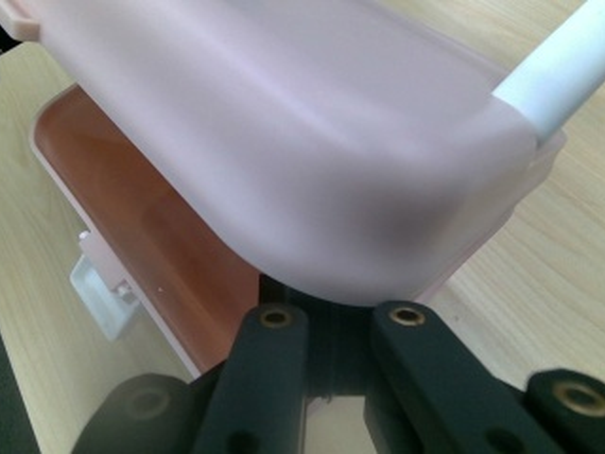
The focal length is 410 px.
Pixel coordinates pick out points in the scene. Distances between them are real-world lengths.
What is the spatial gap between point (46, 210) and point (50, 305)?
8.9cm

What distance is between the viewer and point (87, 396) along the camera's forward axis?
0.929 feet

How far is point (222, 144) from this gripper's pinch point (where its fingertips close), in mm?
42

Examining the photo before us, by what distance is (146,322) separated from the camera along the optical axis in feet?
0.986

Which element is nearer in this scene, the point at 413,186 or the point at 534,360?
the point at 413,186

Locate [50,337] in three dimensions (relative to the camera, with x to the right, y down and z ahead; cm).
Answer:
(-19.4, 8.5, 30.4)

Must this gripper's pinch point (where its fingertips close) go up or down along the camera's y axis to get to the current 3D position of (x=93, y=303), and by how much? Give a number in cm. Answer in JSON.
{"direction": "down", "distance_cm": 3.2}

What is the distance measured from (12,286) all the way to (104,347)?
4.14 inches

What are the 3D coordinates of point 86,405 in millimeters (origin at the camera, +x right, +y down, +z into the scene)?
(-153, 126, 281)

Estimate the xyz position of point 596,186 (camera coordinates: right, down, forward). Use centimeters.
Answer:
(21.3, -3.0, 30.8)

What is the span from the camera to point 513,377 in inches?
10.43

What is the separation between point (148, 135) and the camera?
105mm

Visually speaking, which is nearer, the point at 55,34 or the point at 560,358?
the point at 55,34

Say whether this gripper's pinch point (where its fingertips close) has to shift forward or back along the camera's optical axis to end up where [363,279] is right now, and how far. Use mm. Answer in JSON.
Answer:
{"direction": "back", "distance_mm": 33}

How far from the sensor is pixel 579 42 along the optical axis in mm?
85

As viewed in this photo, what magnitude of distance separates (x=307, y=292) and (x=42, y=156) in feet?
0.661

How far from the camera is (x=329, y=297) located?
83mm

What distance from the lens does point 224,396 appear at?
5.4cm

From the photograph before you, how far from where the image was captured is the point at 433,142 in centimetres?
6.9

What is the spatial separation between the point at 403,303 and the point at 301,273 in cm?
2.0

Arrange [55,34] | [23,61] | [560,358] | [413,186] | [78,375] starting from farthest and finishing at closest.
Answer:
[23,61], [78,375], [560,358], [55,34], [413,186]

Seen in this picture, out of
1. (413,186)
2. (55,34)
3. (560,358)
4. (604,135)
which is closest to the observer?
(413,186)

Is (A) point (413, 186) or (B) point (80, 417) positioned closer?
(A) point (413, 186)

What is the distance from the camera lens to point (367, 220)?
7.2 centimetres

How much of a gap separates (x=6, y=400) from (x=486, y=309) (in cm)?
41.8

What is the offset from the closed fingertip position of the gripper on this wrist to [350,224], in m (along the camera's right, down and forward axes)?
(0.006, -0.007, -0.040)

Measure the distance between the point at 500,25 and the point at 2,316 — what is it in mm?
494
